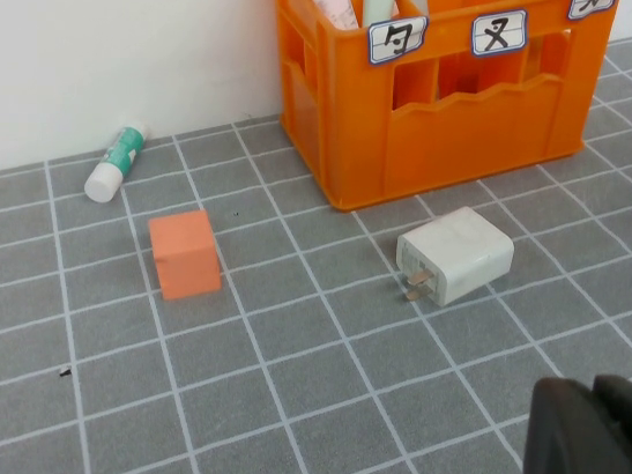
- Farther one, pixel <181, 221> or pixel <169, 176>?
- That's pixel <169, 176>.
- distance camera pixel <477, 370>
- 0.380 meters, roughly.
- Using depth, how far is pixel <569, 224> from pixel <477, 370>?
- ~0.150 meters
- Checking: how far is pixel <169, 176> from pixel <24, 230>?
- 0.110 meters
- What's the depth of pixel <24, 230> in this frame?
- 0.485 meters, roughly.
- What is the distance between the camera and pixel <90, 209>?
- It's 0.503 meters away.
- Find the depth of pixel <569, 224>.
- 0.475 meters from the camera.
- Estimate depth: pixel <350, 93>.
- Pixel <350, 93> sits about 0.424 meters away.
